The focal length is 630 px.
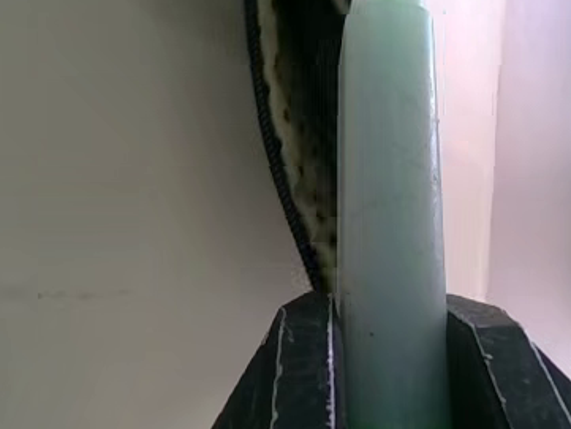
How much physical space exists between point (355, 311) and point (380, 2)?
5.4 centimetres

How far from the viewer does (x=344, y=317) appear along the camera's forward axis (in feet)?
0.279

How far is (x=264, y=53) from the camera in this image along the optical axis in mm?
138

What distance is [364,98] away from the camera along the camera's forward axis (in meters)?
0.098

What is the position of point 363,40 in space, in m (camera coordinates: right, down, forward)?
(0.013, -0.028, 0.102)

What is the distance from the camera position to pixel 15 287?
0.144 meters

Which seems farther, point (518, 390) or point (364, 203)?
point (364, 203)

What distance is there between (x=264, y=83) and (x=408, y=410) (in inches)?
3.26

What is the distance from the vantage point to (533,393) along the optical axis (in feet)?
0.209

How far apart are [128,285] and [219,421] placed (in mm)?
97

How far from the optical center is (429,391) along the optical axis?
3.11 inches

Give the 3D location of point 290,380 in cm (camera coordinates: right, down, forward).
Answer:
(0.1, 1.8, 6.8)

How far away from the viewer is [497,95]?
0.290 metres

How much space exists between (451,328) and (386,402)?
1.3 cm

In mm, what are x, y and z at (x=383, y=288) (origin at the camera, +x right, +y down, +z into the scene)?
(13, 10, 84)

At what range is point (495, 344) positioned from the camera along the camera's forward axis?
0.072 meters

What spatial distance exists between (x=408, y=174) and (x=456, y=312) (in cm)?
2.2

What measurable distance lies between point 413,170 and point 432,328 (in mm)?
24

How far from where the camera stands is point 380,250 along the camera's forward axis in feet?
0.285
